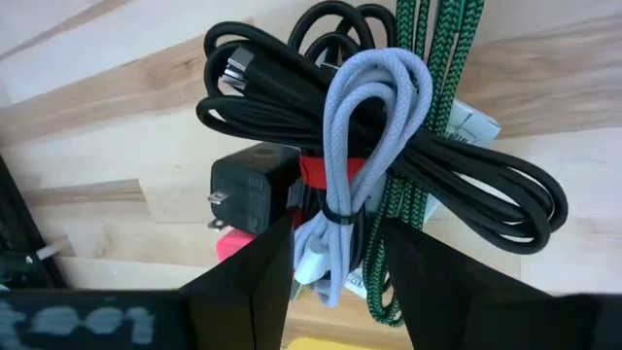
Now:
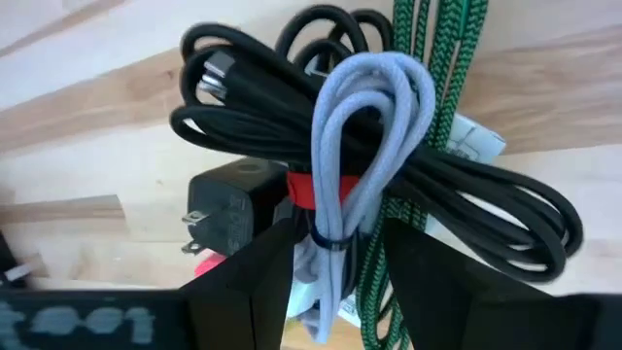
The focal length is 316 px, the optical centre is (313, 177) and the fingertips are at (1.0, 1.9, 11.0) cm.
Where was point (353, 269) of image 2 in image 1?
[360, 243]
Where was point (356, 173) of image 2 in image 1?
[362, 156]
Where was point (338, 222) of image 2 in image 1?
[347, 199]
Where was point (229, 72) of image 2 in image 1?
[249, 66]
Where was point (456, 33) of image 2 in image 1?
[454, 26]
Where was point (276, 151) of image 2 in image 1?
[291, 137]
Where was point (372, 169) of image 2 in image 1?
[376, 153]
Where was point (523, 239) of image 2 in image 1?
[513, 214]
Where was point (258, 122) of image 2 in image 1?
[274, 111]
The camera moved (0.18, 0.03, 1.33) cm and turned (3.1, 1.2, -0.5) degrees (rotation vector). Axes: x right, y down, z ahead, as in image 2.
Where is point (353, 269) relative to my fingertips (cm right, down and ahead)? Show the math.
Same point in image 1: (360, 243)
Lens distortion: small
Corrected for the turn = (360, 243) rotated by (-3.1, -1.2, 0.5) degrees = (353, 261)
Disparity in y = 261 − 269 = -8 px, too small to triangulate
Depth ≈ 12.6 cm
Right of the camera = (x − centre x) × depth ÷ focal length = (353 − 313) × 12.6 ÷ 316 = 1.6 cm
Down from the camera = (y − centre y) × depth ÷ focal length = (269 − 177) × 12.6 ÷ 316 = 3.7 cm
Offset = (right, down, depth) − fingertips = (1.6, 3.7, 12.6) − (1.0, 1.9, 11.0) = (0.6, 1.8, 1.6) cm
Between the fingers? no
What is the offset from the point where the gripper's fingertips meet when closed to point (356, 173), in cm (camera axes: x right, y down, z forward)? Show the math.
Same point in image 1: (362, 156)
Lens distortion: small
Corrected for the turn = (362, 156) rotated by (-3.1, -1.2, 0.5) degrees = (355, 174)
Disparity in x = 355 − 356 = -1 px, too small to triangulate
Depth ≈ 10.3 cm
Right of the camera = (x − centre x) × depth ÷ focal length = (356 − 313) × 10.3 ÷ 316 = 1.4 cm
Down from the camera = (y − centre y) × depth ÷ focal length = (173 − 177) × 10.3 ÷ 316 = -0.1 cm
Offset = (right, down, depth) − fingertips = (1.4, -0.1, 10.3) − (1.0, 1.9, 11.0) = (0.4, -2.0, -0.7) cm
Between the fingers? no
